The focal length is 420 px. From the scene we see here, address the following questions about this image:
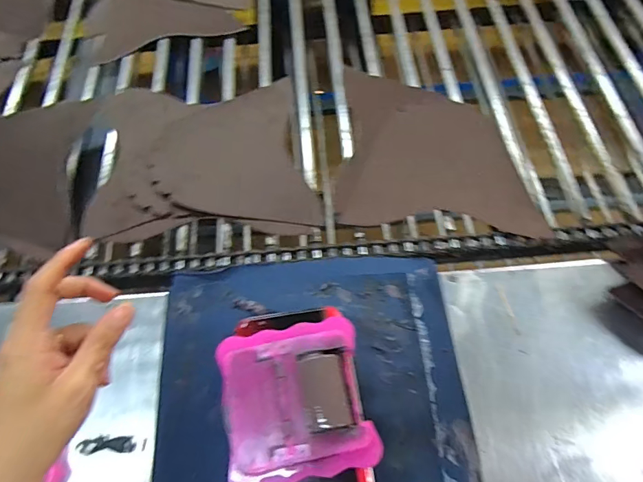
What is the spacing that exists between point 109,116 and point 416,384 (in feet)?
1.87

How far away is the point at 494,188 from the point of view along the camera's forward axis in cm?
57.3

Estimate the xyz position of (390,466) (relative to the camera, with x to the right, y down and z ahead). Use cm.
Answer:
(6.4, 21.1, 40.9)

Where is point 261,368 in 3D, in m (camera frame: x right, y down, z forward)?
(-0.047, 0.097, 0.325)

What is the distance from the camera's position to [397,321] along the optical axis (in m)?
0.47

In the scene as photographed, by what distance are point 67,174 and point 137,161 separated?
0.10 meters

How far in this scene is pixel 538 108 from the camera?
62.6cm

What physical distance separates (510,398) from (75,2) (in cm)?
92.8

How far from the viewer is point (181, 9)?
721mm

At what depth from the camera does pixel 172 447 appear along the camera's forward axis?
0.41 metres

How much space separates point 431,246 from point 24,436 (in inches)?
17.18

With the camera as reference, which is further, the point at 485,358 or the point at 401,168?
the point at 401,168

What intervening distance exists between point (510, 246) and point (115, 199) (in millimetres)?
511

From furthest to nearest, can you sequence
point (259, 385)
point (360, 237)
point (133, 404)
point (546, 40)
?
point (546, 40)
point (360, 237)
point (133, 404)
point (259, 385)

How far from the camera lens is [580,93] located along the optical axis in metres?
0.64

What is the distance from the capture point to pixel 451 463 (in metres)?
0.41

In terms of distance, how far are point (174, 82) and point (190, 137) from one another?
125mm

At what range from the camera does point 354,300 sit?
1.568 feet

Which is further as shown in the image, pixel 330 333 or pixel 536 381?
pixel 536 381

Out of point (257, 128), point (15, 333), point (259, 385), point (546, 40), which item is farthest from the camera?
point (546, 40)

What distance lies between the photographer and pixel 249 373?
1.062ft

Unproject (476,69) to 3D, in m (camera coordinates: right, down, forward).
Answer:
(0.238, -0.265, 0.656)
